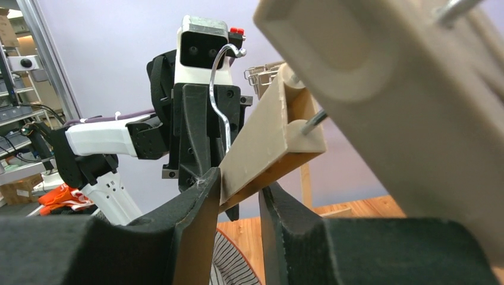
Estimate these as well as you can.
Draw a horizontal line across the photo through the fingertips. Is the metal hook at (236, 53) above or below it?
above
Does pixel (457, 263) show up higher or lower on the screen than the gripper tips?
lower
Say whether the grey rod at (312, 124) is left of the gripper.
no
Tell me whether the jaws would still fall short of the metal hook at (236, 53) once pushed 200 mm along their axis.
no
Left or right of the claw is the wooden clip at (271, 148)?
right
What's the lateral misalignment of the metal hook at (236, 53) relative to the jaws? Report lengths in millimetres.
left 6 mm
